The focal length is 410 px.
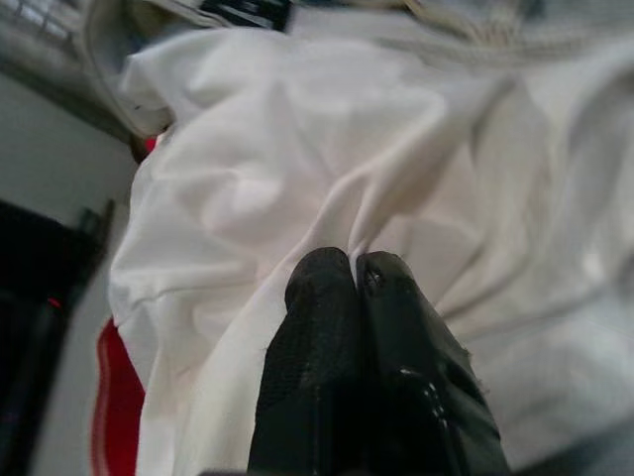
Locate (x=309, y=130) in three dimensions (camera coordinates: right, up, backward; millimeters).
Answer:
(-3, 32, -118)

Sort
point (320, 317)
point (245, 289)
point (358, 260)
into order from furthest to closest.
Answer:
point (245, 289) → point (358, 260) → point (320, 317)

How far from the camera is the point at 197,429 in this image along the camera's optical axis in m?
0.094

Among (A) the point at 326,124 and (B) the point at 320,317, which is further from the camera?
(A) the point at 326,124

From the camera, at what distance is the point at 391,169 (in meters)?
0.105

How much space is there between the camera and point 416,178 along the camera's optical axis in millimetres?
107

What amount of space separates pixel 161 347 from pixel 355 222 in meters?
0.075

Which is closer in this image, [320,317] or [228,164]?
[320,317]

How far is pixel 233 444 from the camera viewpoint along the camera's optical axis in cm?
8.5

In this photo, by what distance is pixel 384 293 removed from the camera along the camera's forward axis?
7.4 cm

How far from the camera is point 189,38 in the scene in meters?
0.152

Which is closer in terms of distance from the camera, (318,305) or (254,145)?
(318,305)

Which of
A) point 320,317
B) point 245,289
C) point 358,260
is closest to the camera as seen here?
point 320,317

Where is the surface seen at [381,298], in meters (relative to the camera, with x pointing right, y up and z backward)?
(0.011, -0.011, -0.072)

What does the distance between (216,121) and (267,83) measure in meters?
0.022

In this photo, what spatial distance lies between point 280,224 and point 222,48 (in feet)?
0.245

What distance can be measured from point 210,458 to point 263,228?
62 mm

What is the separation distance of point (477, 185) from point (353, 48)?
0.065m

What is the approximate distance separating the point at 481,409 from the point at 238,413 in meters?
0.052

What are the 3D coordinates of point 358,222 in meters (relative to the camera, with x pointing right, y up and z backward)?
(0.010, 0.004, -0.105)

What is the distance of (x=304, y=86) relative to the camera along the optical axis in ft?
0.408

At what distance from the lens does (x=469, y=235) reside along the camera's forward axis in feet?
0.355

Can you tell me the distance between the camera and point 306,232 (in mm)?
111
